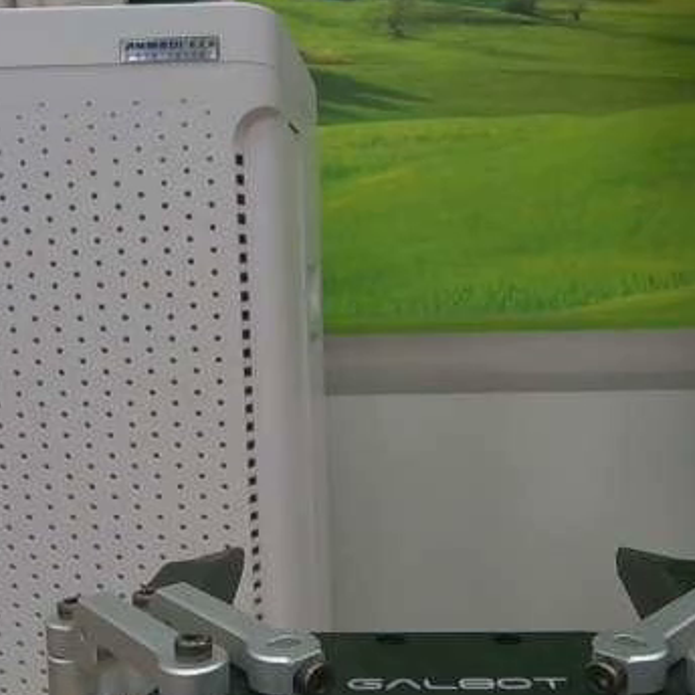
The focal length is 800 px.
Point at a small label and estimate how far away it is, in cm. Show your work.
Position in the image: (152, 47)
Endpoints: (121, 50), (218, 48)
Apparent size = √((218 - 121)² + (50 - 48)²) = 97 px
Actual size ≈ 6.8 cm
Distance from the camera = focal length · actual size / apparent size = 800 · 6.8 / 97 = 56.1 cm
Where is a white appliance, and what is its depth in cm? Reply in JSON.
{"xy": [31, 277], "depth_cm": 57.6}
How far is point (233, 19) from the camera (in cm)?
54.3
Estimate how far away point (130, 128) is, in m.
0.558
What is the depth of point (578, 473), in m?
1.116
